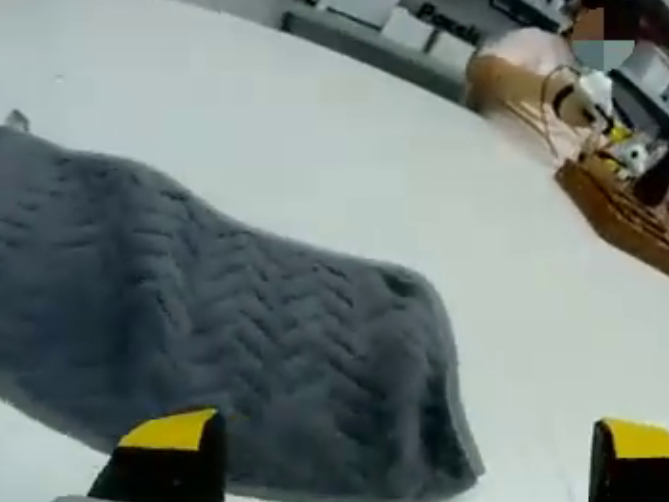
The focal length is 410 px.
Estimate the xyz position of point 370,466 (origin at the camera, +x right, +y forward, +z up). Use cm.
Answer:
(1.4, 17.2, -10.2)

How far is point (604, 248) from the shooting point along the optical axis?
58.3cm

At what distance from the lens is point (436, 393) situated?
203 mm

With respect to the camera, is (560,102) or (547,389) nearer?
(547,389)

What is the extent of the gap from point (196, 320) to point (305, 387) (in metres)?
0.06

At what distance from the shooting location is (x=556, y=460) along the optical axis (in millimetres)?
213

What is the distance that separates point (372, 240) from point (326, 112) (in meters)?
0.27

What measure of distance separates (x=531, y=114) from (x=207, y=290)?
1.11m

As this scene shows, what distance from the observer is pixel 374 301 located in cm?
25.7

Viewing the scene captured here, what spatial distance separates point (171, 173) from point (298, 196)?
0.359ft

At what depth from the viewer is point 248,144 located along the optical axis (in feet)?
1.25

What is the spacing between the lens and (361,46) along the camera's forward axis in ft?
7.45

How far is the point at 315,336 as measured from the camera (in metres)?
0.22

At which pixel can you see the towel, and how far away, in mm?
(144, 317), 178 mm

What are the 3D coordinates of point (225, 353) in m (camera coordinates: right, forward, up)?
(-0.054, 0.190, -0.050)

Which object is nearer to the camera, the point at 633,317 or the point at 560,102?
the point at 633,317

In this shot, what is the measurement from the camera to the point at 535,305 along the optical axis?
353 mm

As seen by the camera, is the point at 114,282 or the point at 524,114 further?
the point at 524,114
